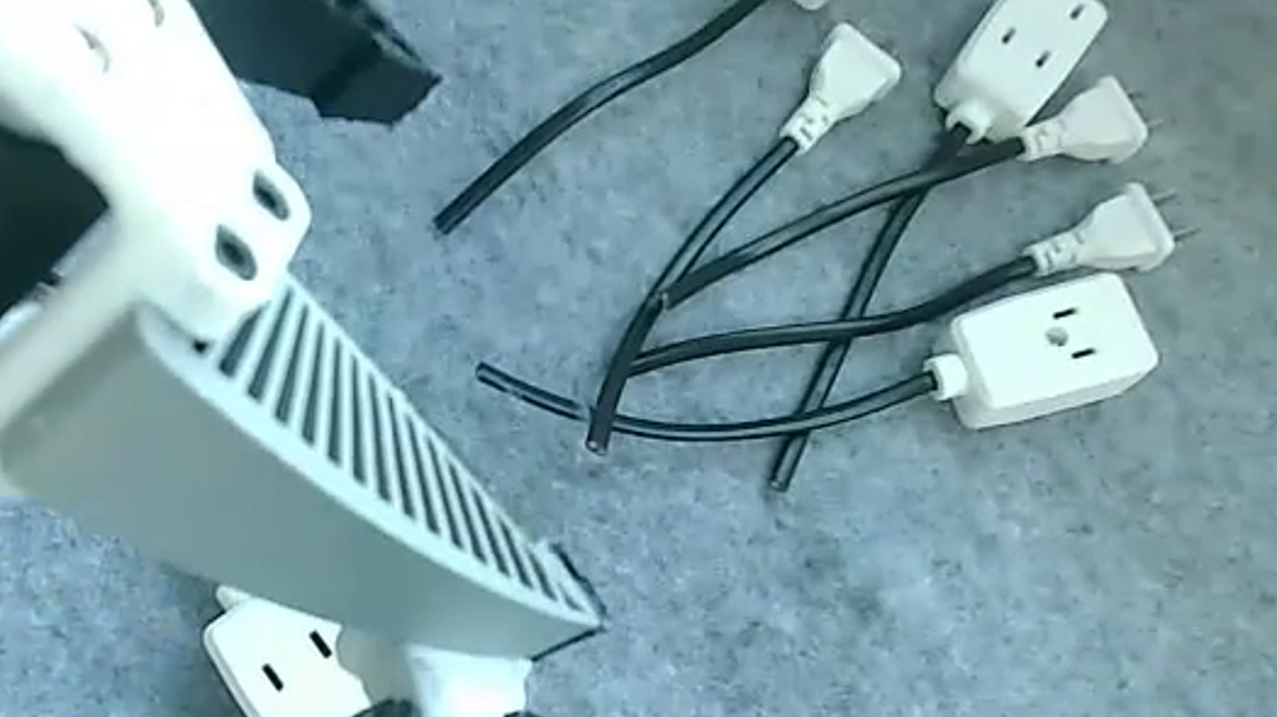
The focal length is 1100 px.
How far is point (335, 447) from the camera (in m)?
0.11
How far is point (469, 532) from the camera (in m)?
0.13
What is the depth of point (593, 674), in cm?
25.9
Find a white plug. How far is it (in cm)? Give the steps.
Location: (1036, 354)
Edge pixels: (939, 382), (1142, 324)
Size in the image = sqrt((1142 - 939)^2 + (382 - 324)^2) = 211 px
Physical size ≈ 5.6 cm
Depth = focal length * physical size / size in the image = 1100 * 5.6 / 211 = 29.2 cm
